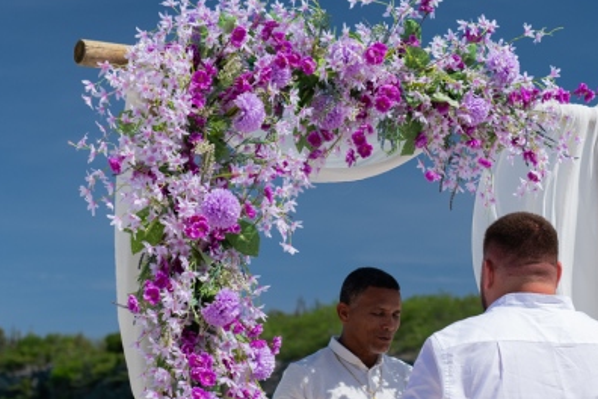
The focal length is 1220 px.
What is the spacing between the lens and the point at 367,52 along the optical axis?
4.39m

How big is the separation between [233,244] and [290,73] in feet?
2.21

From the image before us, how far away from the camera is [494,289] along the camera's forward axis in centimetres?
287

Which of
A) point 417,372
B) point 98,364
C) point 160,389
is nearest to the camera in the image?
point 417,372

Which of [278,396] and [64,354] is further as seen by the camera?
[64,354]

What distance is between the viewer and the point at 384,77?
14.6ft

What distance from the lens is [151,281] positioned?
12.8ft

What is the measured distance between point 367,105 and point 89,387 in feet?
134

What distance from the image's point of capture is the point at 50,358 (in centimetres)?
4680

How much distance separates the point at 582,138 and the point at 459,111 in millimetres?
1018

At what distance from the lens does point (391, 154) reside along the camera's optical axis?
16.0ft

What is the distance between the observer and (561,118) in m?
5.09

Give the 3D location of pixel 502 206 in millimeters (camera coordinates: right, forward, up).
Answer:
(892, 5316, -29)

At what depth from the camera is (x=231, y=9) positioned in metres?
4.19

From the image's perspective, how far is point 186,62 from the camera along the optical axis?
4054mm

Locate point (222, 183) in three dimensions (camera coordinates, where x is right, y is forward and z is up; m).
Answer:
(-0.25, 4.06, 0.05)

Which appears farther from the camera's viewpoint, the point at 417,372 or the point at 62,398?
the point at 62,398

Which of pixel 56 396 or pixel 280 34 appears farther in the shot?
pixel 56 396

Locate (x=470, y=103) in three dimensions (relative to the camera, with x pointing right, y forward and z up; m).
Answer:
(0.64, 4.56, 0.36)

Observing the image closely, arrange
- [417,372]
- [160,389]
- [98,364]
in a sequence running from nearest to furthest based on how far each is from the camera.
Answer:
[417,372], [160,389], [98,364]

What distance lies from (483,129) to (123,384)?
39.5 m

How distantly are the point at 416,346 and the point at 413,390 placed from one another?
29.7m

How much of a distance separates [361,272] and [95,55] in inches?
45.0
